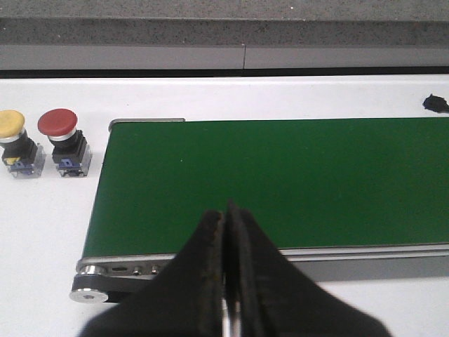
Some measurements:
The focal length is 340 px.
Is nudging the red button located at x=57, y=122 to the right in the camera frame the way to close the gap between it and the gripper? -> yes
Does a rightward nudge carry the yellow button located at x=11, y=119 toward the centre or away from the centre of the image? -> toward the centre
If the yellow button located at x=11, y=119 swapped spots with whatever lies at the centre of the frame, would the centre item head left or right? -> left
Laying a cloth over one half of the frame, left or right, which half leaves the red button located at x=57, y=122 covered? -> left
